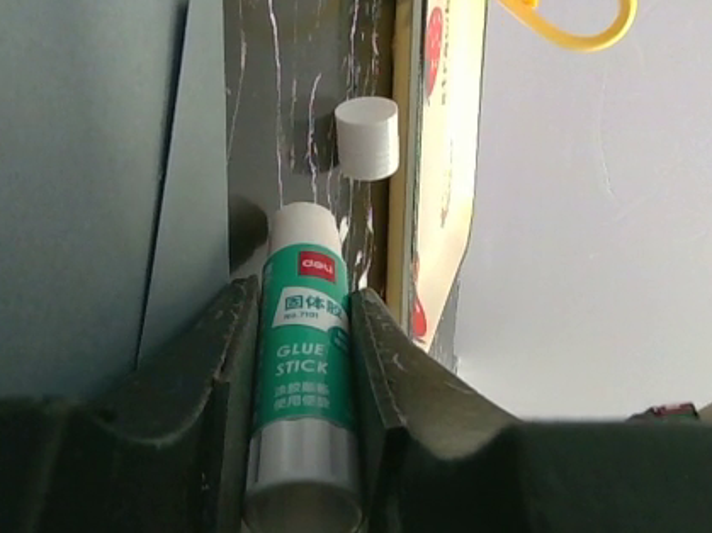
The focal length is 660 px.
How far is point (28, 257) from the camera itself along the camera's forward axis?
8.4 cm

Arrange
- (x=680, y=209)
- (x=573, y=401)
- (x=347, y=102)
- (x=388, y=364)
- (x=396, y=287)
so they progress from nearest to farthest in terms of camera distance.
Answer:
1. (x=388, y=364)
2. (x=347, y=102)
3. (x=396, y=287)
4. (x=680, y=209)
5. (x=573, y=401)

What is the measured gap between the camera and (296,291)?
133 millimetres

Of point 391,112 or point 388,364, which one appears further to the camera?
point 391,112

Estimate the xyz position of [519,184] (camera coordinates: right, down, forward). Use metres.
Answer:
(0.176, -0.090, 0.724)

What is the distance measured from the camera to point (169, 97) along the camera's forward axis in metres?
0.112

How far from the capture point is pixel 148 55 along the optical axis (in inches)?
4.10

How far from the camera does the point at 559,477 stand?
0.034 meters

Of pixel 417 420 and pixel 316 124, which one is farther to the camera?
pixel 316 124

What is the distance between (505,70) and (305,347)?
63.2cm

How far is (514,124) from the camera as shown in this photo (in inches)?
27.72

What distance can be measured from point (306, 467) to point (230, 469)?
1.8cm

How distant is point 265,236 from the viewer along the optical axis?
6.52 inches

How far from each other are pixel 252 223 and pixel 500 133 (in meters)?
0.596

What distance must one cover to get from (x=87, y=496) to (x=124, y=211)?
69 millimetres

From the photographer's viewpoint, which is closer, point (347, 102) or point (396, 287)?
point (347, 102)

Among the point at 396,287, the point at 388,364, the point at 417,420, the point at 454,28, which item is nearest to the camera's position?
the point at 417,420

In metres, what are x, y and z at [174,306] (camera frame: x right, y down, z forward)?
(-0.034, 0.007, 0.123)

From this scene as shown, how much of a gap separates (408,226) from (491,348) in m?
0.544

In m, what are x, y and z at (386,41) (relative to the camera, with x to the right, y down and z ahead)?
(0.012, -0.092, 0.267)

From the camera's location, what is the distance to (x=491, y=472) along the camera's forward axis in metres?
0.040

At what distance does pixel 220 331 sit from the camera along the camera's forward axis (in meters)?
0.111

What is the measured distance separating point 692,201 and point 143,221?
69.8 cm
